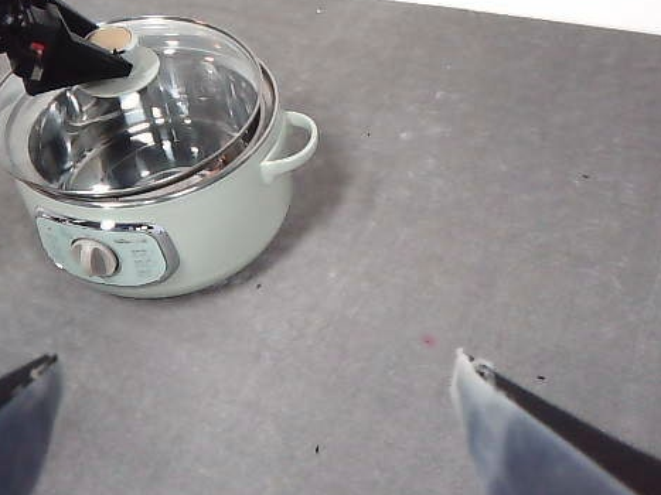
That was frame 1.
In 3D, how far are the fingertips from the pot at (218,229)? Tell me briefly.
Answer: Right now, the pot at (218,229) is 38.6 centimetres from the gripper tips.
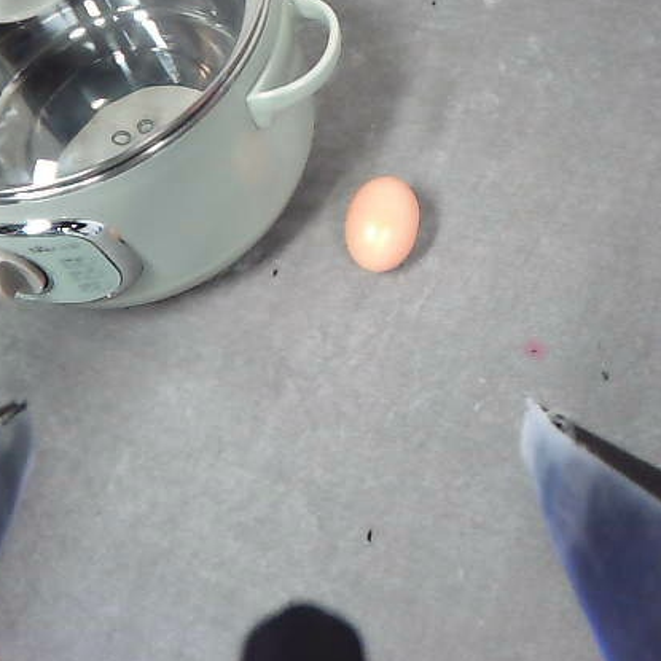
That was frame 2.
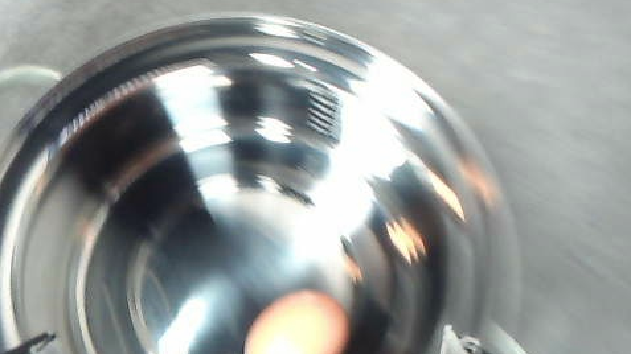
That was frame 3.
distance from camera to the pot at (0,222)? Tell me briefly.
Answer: The distance from the camera to the pot at (0,222) is 27.0 centimetres.
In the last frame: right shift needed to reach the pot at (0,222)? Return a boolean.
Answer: false
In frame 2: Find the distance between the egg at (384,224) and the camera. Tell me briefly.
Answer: The egg at (384,224) appears at a camera distance of 40.4 centimetres.
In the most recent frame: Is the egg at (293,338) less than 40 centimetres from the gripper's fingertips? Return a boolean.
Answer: true
